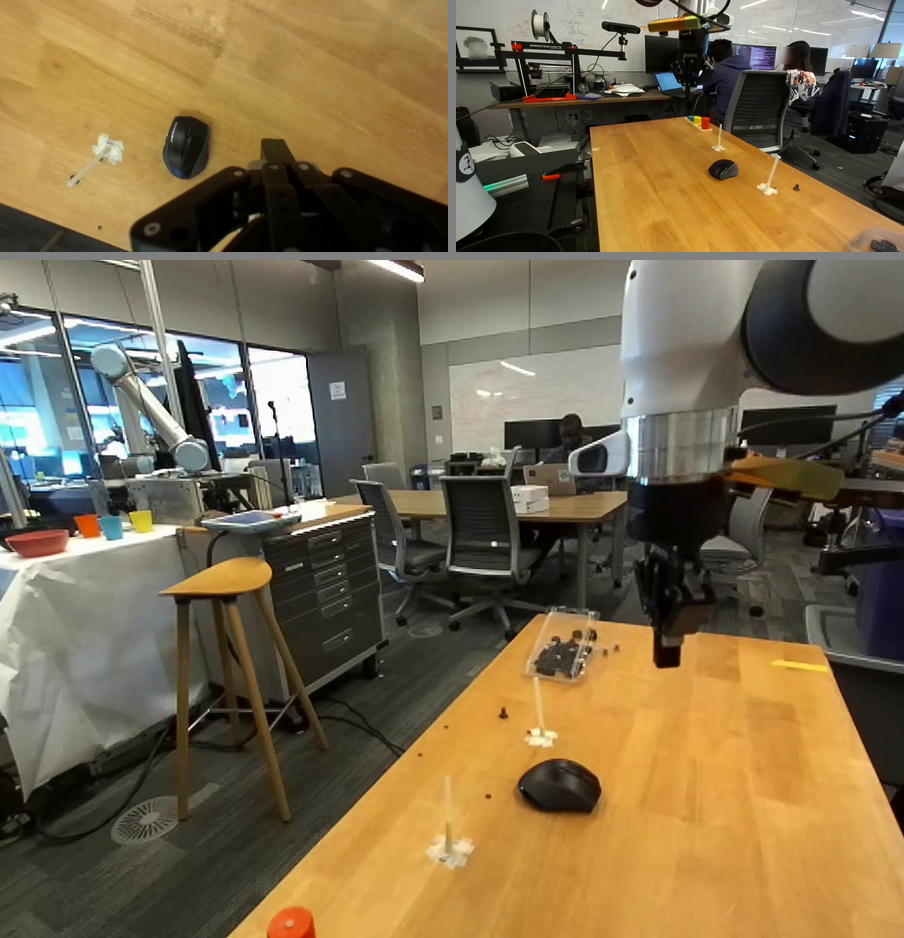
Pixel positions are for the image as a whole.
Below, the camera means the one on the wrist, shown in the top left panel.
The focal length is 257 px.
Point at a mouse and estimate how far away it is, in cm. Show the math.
Position in the image: (185, 147)
Edge pixels: (185, 179), (186, 116)
Span in pixels = √((186 − 185)² + (179 − 116)²) = 63 px
Actual span ≈ 10.1 cm
Distance = focal length × actual span / span in pixels = 257 × 10.1 / 63 = 41.2 cm
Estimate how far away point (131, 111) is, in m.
0.396
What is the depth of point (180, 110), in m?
0.395
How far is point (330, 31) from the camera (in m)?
0.360
